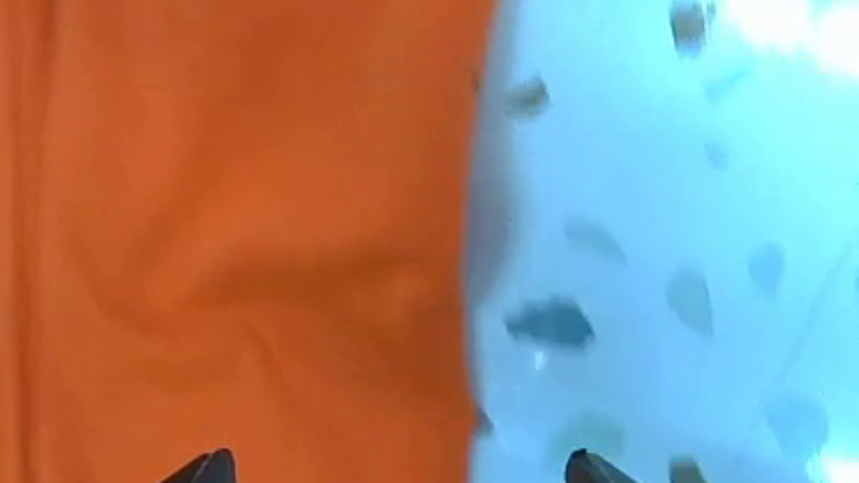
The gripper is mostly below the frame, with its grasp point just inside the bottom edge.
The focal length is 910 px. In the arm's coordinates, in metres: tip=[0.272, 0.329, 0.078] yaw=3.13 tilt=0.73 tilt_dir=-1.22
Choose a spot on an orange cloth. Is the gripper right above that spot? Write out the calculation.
Orange cloth: pixel (107, 72)
Where the gripper would land: (488, 388)
Error right in the picture ≈ -0.093 m
Error up in the picture ≈ 0.073 m
Picture right, in the arm's axes = (cos(yaw), sin(yaw)) = (cos(3.13), sin(3.13)) = (-1.000, 0.012)
Picture up, in the arm's axes = (-sin(yaw), cos(yaw)) = (-0.012, -1.000)
Move = error right × picture right + error up × picture up = -0.093 × (-1.000, 0.012) + 0.073 × (-0.012, -1.000) = (0.092, -0.074) m
Target = tip + move = (0.272, 0.329) + (0.092, -0.074) = (0.364, 0.255) m
Length of the move = √(0.092² + (-0.074)²) = 0.118 m
Lined up (within 0.02 m)? 0.118 ≥ 0.02, so no
